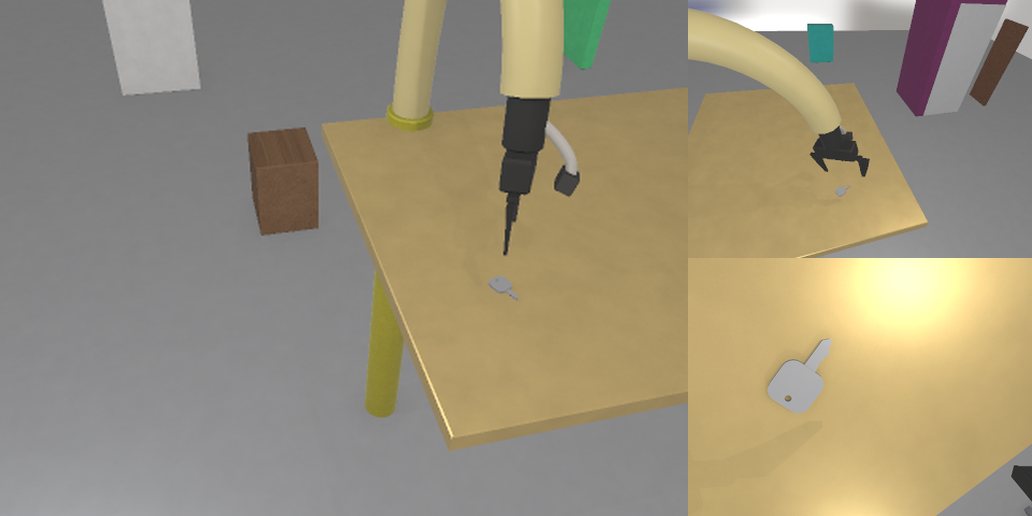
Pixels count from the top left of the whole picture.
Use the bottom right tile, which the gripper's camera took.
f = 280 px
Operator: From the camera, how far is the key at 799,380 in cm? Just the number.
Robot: 16.9
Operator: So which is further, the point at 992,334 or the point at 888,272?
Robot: point at 992,334
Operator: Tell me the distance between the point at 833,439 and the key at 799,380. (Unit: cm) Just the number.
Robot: 4.7
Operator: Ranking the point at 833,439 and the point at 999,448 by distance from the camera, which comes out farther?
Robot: point at 999,448
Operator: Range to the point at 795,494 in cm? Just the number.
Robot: 19.1
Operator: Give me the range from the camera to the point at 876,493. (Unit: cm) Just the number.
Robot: 20.8
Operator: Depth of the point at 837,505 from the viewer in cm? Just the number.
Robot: 20.2
